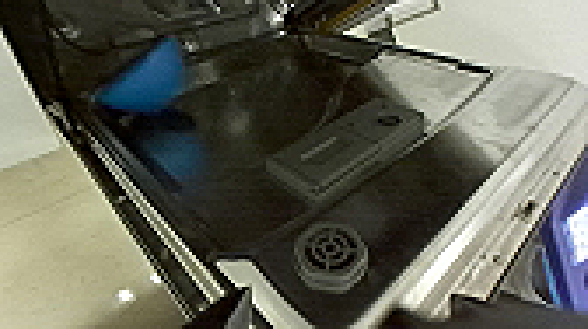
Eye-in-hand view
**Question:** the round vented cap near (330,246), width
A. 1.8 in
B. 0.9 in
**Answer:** A. 1.8 in

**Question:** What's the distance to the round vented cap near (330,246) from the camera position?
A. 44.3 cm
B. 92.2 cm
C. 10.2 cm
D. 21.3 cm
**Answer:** D. 21.3 cm

